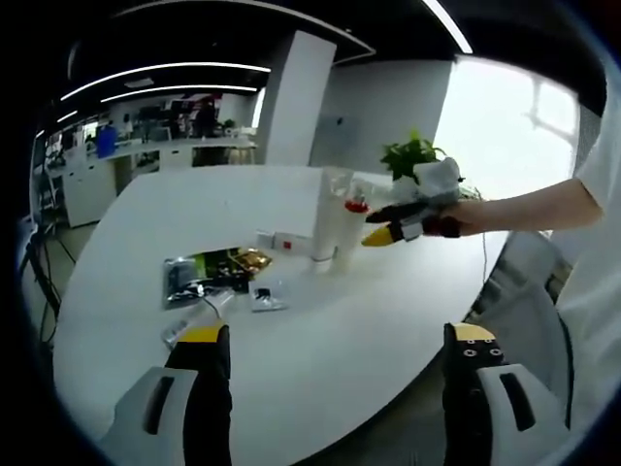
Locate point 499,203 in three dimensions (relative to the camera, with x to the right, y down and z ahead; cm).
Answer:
(27.2, -5.8, 24.6)

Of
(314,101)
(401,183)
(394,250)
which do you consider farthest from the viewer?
(314,101)

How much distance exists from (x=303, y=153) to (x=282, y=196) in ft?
8.11

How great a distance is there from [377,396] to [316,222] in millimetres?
258

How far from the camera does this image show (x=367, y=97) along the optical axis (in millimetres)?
2536

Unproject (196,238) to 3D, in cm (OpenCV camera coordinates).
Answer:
(-28.5, -0.2, 36.8)

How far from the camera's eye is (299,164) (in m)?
2.93

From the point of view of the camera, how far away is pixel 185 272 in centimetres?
27.7

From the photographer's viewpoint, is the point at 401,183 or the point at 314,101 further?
the point at 314,101

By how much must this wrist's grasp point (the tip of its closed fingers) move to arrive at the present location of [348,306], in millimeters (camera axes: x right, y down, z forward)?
(31, 54, 185)

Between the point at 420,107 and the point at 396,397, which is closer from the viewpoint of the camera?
the point at 396,397

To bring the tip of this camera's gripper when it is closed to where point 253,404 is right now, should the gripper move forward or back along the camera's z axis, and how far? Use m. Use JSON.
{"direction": "forward", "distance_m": 0.023}

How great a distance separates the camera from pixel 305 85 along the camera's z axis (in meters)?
2.21

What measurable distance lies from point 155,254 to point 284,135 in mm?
2684

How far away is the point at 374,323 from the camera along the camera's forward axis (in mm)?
285

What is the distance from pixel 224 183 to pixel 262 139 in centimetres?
228.6

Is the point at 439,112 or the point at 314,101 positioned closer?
the point at 439,112

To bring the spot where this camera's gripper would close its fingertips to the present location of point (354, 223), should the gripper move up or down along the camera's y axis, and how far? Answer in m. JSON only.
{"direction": "up", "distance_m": 0.076}

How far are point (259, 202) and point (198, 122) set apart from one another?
12.741 feet

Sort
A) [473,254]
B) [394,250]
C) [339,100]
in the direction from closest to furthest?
[394,250]
[473,254]
[339,100]

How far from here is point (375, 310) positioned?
31.2cm

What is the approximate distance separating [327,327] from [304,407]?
121 millimetres

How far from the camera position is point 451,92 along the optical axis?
1672 millimetres

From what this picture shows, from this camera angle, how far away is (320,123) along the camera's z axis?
3316 mm

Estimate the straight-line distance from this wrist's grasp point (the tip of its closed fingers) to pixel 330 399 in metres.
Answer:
0.13

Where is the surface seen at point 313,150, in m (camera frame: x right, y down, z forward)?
(-0.314, -1.627, 3.537)

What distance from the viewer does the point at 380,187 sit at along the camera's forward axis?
1.16 m
